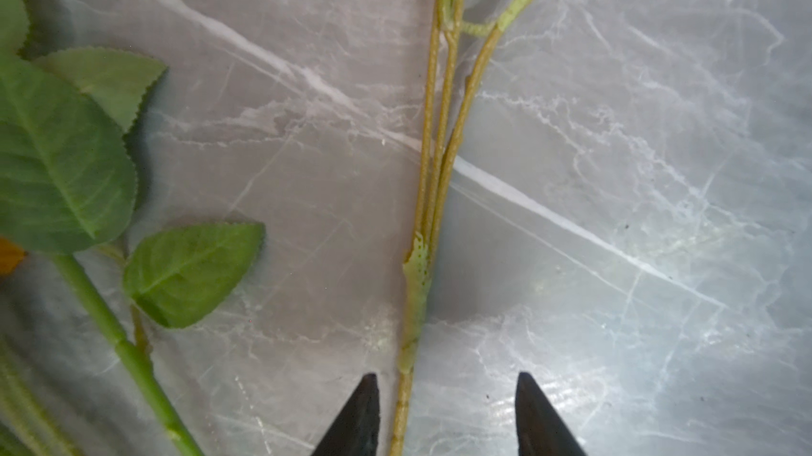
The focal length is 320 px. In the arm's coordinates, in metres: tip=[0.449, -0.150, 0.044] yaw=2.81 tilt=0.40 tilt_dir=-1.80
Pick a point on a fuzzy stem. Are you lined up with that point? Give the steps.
Fuzzy stem: at (135, 362)
Going straight down, the gripper lands at: (453, 344)
Gap right in the image ≈ -0.114 m
Gap up in the image ≈ -0.002 m
Image right, in the arm's axes = (cos(yaw), sin(yaw)) = (cos(2.81), sin(2.81)) = (-0.946, 0.326)
Image up, in the arm's axes = (-sin(yaw), cos(yaw)) = (-0.326, -0.946)
Move = gap right × image right + gap up × image up = -0.114 × (-0.946, 0.326) + (-0.002) × (-0.326, -0.946) = (0.108, -0.035) m
Goal = tip + move = (0.449, -0.150) + (0.108, -0.035) = (0.557, -0.185) m
Distance to move = √(0.108² + (-0.035)²) = 0.114 m
Lined up (within 0.02 m)? 0.114 ≥ 0.02, so no
